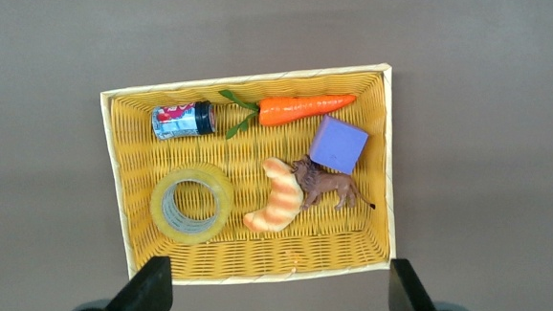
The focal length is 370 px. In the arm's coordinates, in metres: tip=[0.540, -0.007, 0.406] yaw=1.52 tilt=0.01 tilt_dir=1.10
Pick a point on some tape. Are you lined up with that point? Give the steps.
Tape: pixel (186, 231)
Going straight down, the gripper lands at: (296, 140)
Offset right in the image ≈ -0.163 m
Offset up in the image ≈ -0.124 m
Image right, in the arm's axes = (cos(yaw), sin(yaw)) = (cos(1.52), sin(1.52)) = (0.051, 0.999)
Image up, in the arm's axes = (-sin(yaw), cos(yaw)) = (-0.999, 0.051)
Move = offset right * image right + offset up * image up = -0.163 * (0.051, 0.999) + (-0.124) * (-0.999, 0.051) = (0.116, -0.169) m
Target = tip + move = (0.540, -0.007) + (0.116, -0.169) = (0.656, -0.176) m
Distance to move = sqrt(0.116^2 + (-0.169)^2) = 0.205 m
Lined up (within 0.02 m)? 0.205 >= 0.02, so no
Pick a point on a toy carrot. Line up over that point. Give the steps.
Toy carrot: pixel (277, 111)
Going straight down, the gripper lands at: (296, 140)
Offset right in the image ≈ -0.025 m
Offset up in the image ≈ 0.047 m
Image right, in the arm's axes = (cos(yaw), sin(yaw)) = (cos(1.52), sin(1.52)) = (0.051, 0.999)
Image up, in the arm's axes = (-sin(yaw), cos(yaw)) = (-0.999, 0.051)
Move = offset right * image right + offset up * image up = -0.025 * (0.051, 0.999) + 0.047 * (-0.999, 0.051) = (-0.048, -0.023) m
Target = tip + move = (0.540, -0.007) + (-0.048, -0.023) = (0.492, -0.030) m
Distance to move = sqrt((-0.048)^2 + (-0.023)^2) = 0.053 m
Lined up already (within 0.02 m)? 0.053 >= 0.02, so no
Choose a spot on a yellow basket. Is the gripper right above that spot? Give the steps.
Yellow basket: pixel (328, 241)
Going straight down, the gripper lands at: (296, 140)
Offset right in the image ≈ 0.046 m
Offset up in the image ≈ -0.156 m
Image right, in the arm's axes = (cos(yaw), sin(yaw)) = (cos(1.52), sin(1.52)) = (0.051, 0.999)
Image up, in the arm's axes = (-sin(yaw), cos(yaw)) = (-0.999, 0.051)
Move = offset right * image right + offset up * image up = 0.046 * (0.051, 0.999) + (-0.156) * (-0.999, 0.051) = (0.158, 0.038) m
Target = tip + move = (0.540, -0.007) + (0.158, 0.038) = (0.698, 0.031) m
Distance to move = sqrt(0.158^2 + 0.038^2) = 0.163 m
Lined up (within 0.02 m)? 0.163 >= 0.02, so no
